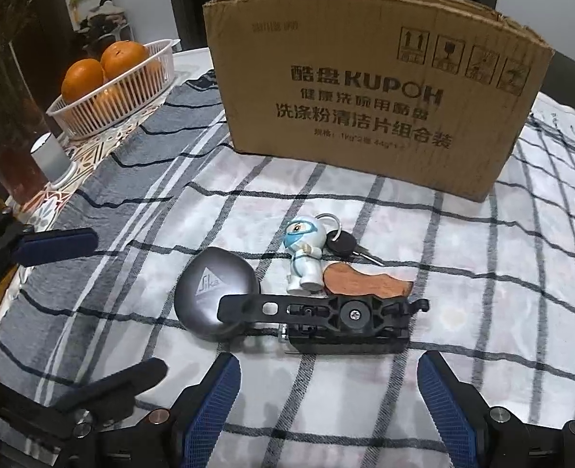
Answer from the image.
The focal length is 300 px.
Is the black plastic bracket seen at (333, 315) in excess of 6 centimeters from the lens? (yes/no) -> yes
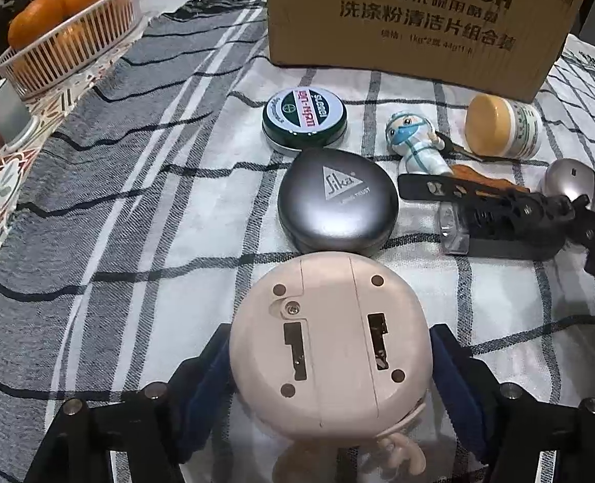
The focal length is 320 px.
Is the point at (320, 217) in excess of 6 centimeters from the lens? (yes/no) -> yes
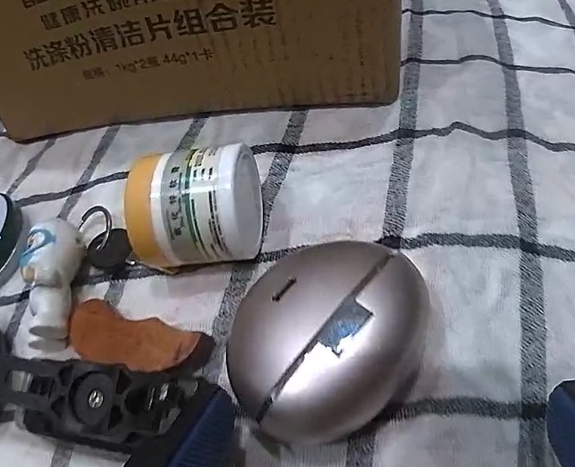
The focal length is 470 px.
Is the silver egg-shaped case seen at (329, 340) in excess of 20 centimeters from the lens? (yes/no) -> no
